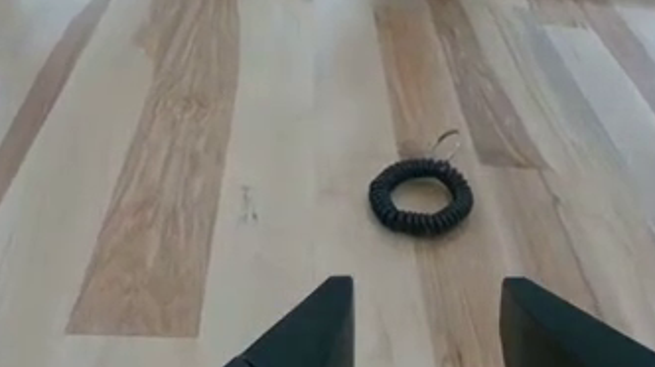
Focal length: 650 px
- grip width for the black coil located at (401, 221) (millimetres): 49
